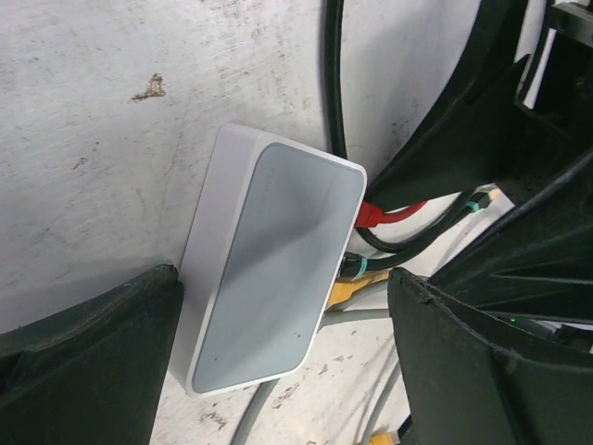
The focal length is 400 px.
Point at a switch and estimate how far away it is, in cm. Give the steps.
Location: (275, 260)
Edge pixels: (226, 390), (297, 142)
Size in pixels = √((297 − 226)² + (390 − 142)²) = 258 px
Physical size ≈ 10.2 cm
Depth = focal length × physical size / size in pixels = 400 × 10.2 / 258 = 15.8 cm
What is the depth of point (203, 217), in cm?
14.5
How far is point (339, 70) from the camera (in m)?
0.170
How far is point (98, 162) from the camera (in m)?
0.119
